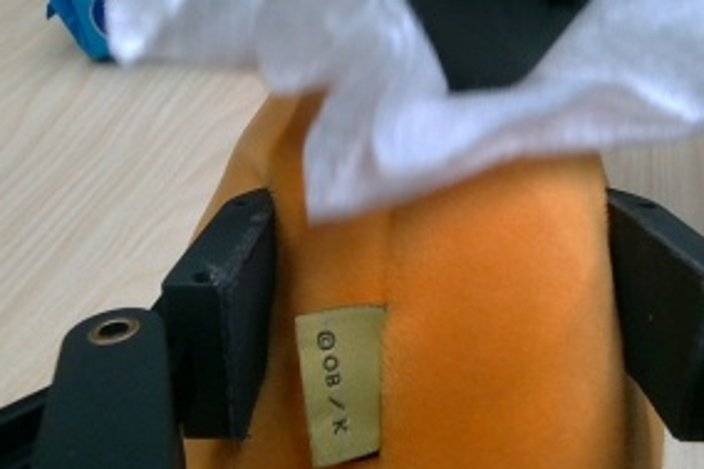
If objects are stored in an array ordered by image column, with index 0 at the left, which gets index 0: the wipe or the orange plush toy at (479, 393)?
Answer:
the orange plush toy
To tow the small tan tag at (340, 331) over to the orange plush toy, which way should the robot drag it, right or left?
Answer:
right
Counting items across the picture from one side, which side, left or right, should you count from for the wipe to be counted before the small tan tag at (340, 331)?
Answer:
right
